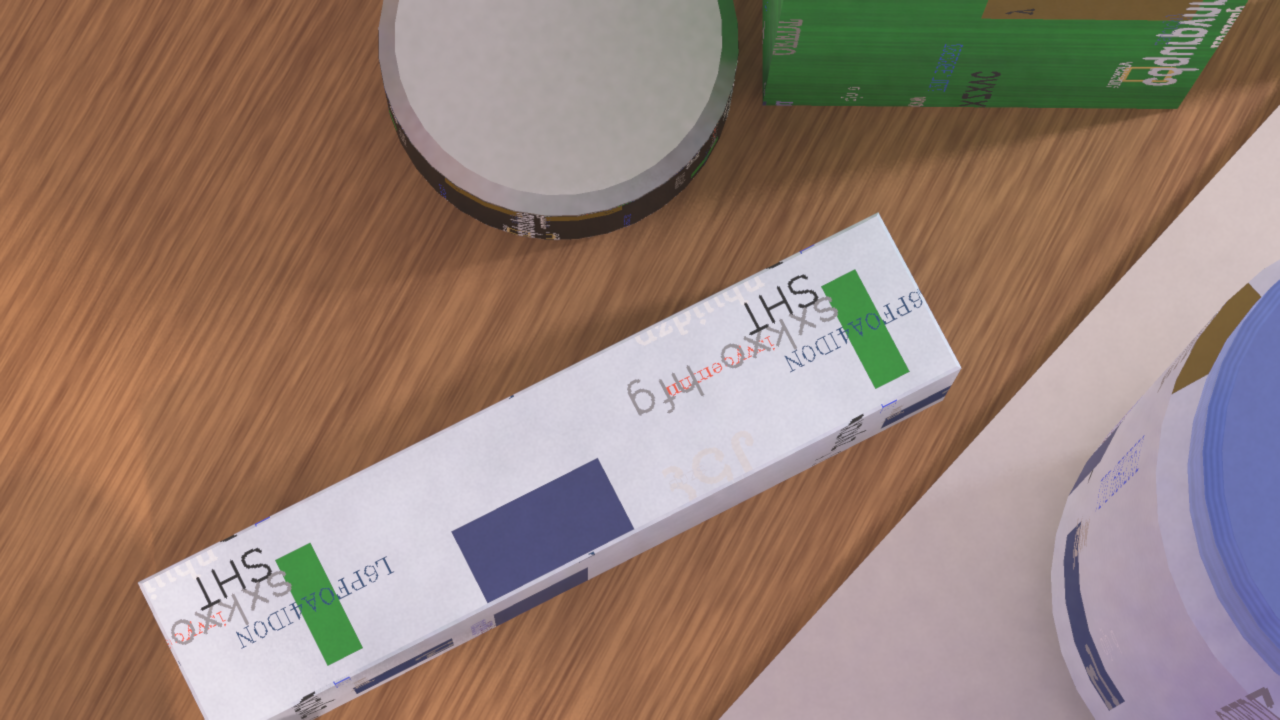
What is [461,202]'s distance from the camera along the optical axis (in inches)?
34.05

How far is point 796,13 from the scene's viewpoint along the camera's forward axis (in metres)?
0.805

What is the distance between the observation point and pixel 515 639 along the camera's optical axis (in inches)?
33.92

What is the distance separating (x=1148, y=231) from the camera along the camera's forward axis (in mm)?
882

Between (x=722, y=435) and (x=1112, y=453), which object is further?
(x=722, y=435)

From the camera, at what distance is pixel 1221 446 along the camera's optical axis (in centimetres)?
43.2

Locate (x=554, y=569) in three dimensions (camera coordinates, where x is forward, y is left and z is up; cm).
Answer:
(81.9, 1.9, -4.7)

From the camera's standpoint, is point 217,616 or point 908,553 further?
point 217,616

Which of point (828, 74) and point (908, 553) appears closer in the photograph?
point (908, 553)

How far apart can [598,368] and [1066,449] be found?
10.91 inches

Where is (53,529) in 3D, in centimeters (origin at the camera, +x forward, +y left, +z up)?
(86.4, 14.0, -4.0)

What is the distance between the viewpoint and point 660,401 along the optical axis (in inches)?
32.54

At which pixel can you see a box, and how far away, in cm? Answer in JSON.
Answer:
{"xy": [555, 483], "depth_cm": 82.3}

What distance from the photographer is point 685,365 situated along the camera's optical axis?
828mm

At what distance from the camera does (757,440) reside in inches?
32.49

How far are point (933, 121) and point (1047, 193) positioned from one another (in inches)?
1.29

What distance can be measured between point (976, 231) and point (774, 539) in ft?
0.296

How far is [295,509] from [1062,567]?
1.034 ft
